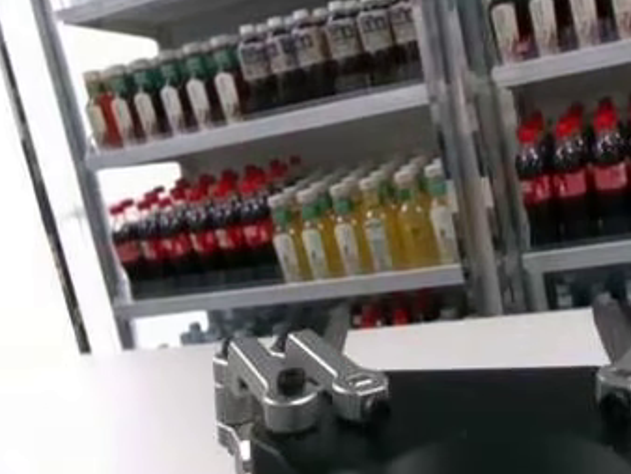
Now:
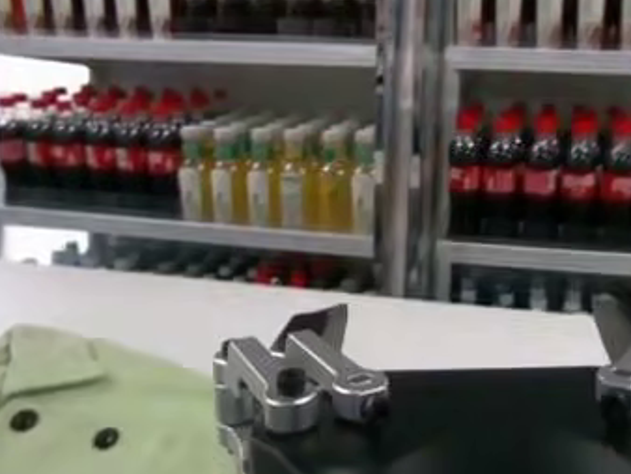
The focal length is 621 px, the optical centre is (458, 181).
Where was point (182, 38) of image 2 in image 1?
[252, 118]
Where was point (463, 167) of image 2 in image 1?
[532, 178]
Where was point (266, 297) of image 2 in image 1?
[370, 337]
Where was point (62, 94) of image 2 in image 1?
[161, 192]
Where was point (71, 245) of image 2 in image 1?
[194, 325]
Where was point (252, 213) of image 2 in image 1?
[346, 264]
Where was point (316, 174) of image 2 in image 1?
[396, 215]
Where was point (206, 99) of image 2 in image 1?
[284, 168]
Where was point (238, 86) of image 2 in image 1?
[310, 150]
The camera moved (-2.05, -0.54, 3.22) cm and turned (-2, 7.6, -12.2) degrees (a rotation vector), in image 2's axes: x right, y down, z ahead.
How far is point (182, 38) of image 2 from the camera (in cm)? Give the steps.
In image 1: (252, 118)
Lens distortion: small
With the camera's turn undone = (252, 118) rotated by (2, -7.6, 12.2) degrees = (177, 38)
Shift in x = 177 − 182 = -5 px, too small to triangulate
Depth ≈ 124.2 cm
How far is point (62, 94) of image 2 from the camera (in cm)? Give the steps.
In image 1: (161, 192)
Lens distortion: small
With the camera's turn undone = (161, 192) rotated by (2, -7.6, 12.2) degrees = (59, 93)
Shift in x = 59 − 62 = -3 px, too small to triangulate
Depth ≈ 145.5 cm
